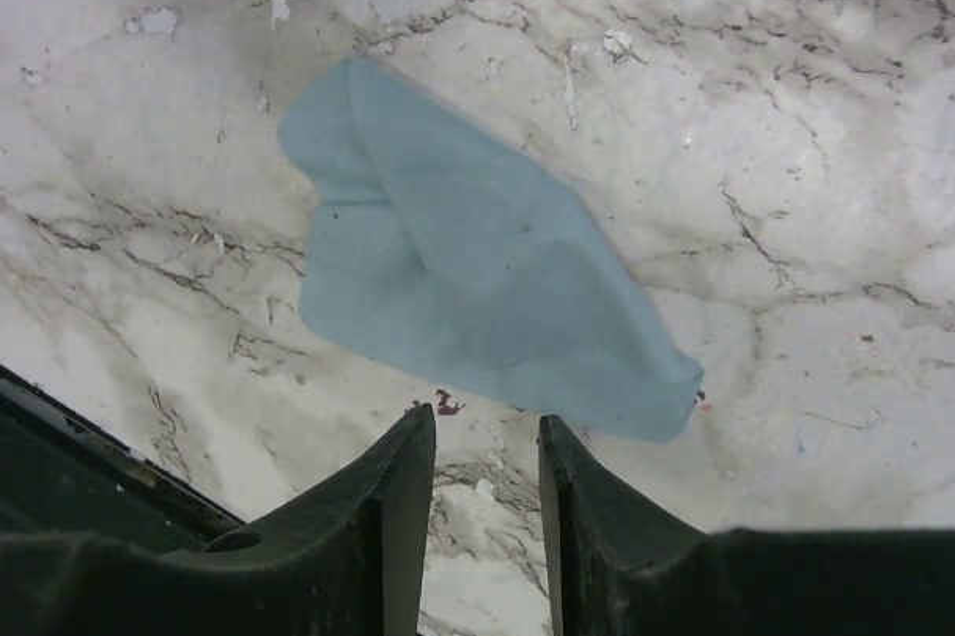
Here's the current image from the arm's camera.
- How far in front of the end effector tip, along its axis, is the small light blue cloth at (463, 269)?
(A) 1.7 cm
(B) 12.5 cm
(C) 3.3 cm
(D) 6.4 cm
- (D) 6.4 cm
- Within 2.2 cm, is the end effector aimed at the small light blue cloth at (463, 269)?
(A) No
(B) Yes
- (B) Yes
